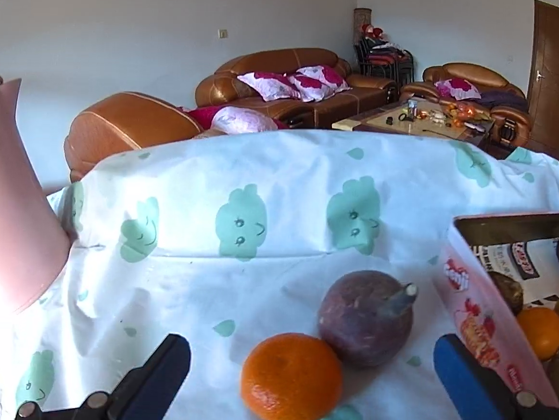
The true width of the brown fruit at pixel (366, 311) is 1.8 inches.
